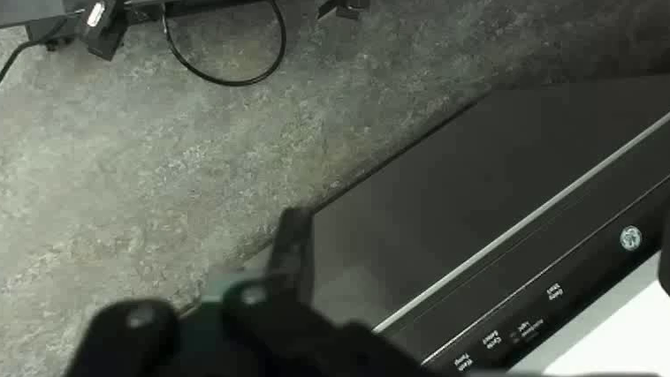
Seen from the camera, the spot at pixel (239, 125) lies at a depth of 1.26 m.
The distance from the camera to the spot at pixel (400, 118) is 1.33 m.
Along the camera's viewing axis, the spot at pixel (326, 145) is 1.30 m out.
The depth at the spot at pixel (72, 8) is 0.50 m.
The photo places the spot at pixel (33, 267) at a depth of 1.21 m.
